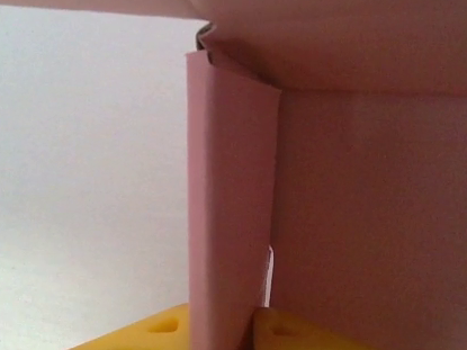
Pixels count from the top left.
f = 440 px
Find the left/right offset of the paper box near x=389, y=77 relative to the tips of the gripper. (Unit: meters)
right by 0.034 m
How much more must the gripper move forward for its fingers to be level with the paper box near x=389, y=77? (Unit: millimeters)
29 mm
